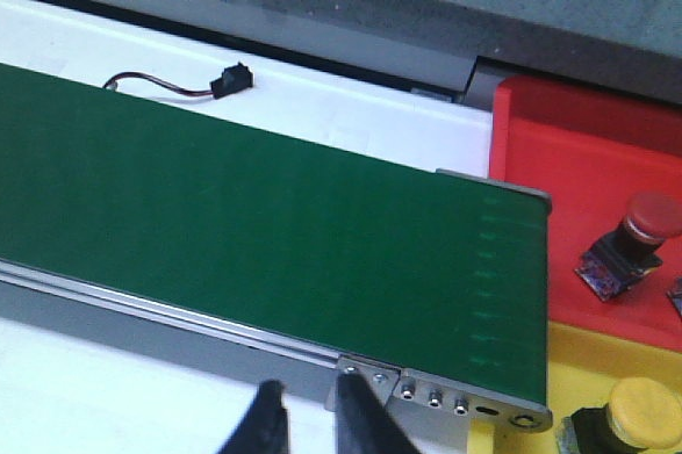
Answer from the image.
<question>Sweeping the small black connector seen at 236,78 farther from the yellow button seen at 644,417: fingers go on which side of the small black connector seen at 236,78, right or left, in the camera view?</question>
<answer>Right.</answer>
<question>If the small black connector seen at 236,78 drifted to the left in the image and the yellow button seen at 644,417 didn't move, would the two get closer horizontally?</question>
<answer>No.</answer>
<question>A list sorted from nearest to farthest from the camera puts the small black connector seen at 236,78 before the yellow button seen at 644,417. Is that order correct or wrong?</question>
<answer>Wrong.</answer>
<question>Where would the red button seen at 654,211 land, top or bottom, once the image is given a quarter-turn counterclockwise?</question>
<answer>Top.</answer>
<question>At a constant speed, which of the small black connector seen at 236,78 or the yellow button seen at 644,417 would the camera reach sooner if heading straight for it?</question>
<answer>The yellow button.</answer>
<question>If the photo were a map with north at the top, would the red button seen at 654,211 be north of the yellow button seen at 644,417?</question>
<answer>Yes.</answer>
